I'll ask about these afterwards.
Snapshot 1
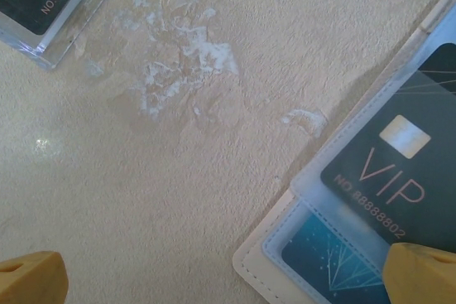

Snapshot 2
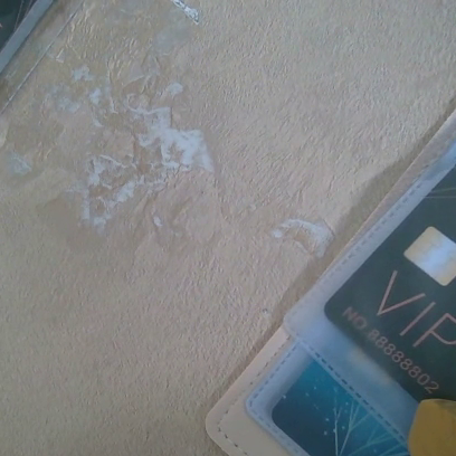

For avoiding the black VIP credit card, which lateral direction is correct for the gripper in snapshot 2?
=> Left
